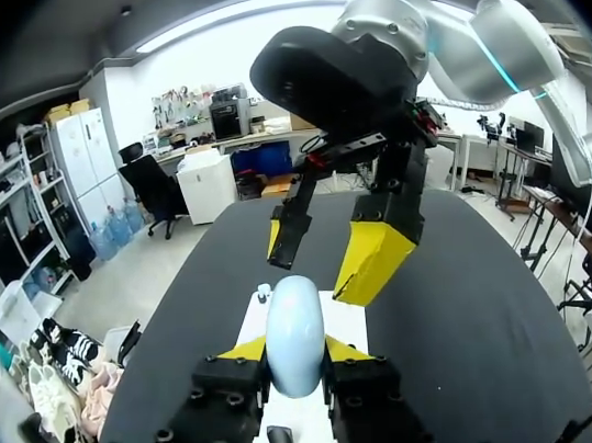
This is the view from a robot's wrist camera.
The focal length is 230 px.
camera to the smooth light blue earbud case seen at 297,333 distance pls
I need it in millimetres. About 75 millimetres from the camera.
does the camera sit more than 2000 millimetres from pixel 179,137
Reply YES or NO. YES
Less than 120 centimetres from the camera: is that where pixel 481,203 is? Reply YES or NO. NO
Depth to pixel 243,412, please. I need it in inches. Somewhere near 1.9 inches.
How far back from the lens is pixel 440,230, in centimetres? I'd estimate 42.0 centimetres.
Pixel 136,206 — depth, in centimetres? Around 253.5 centimetres.
